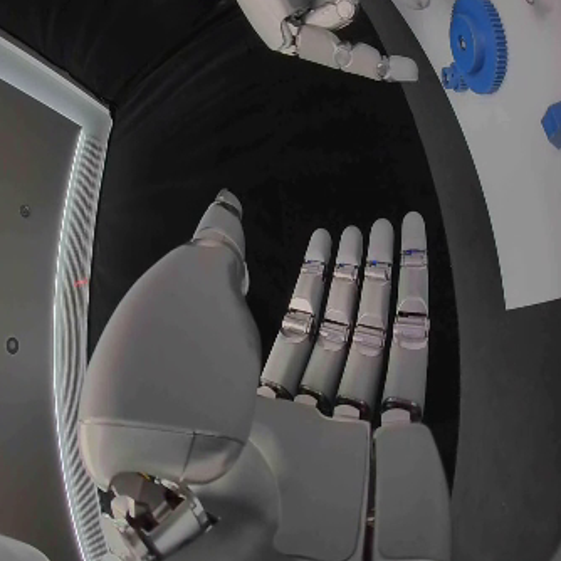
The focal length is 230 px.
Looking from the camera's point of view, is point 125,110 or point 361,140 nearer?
point 361,140

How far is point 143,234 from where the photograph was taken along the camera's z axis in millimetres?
862

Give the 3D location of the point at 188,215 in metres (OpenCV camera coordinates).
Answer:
(-0.331, -0.189, 0.766)

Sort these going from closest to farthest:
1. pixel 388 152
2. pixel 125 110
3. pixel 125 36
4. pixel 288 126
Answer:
1. pixel 388 152
2. pixel 288 126
3. pixel 125 36
4. pixel 125 110

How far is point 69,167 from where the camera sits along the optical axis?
90.3cm

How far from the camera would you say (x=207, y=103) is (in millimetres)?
807

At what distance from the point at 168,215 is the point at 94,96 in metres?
1.159

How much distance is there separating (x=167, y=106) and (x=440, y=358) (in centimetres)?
135.1

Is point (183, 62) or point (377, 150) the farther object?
point (183, 62)

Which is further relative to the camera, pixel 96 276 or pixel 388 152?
pixel 96 276

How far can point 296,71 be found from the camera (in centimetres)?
66.7

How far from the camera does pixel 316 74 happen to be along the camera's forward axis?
63.7cm

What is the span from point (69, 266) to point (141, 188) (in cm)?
60.4

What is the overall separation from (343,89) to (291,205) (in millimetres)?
349

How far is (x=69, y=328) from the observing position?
89.5 centimetres

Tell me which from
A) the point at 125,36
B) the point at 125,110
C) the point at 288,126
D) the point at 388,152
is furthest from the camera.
the point at 125,110

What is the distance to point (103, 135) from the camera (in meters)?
1.094

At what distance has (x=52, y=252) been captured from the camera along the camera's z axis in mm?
830

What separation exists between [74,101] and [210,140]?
1.154 meters

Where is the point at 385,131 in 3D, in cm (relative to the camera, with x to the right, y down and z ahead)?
(30.0, -32.1, 54.6)

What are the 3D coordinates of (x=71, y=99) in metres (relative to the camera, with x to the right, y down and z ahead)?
(-1.307, -0.924, 0.853)

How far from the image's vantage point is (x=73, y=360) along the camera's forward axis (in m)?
0.893

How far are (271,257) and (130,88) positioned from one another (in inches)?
59.38
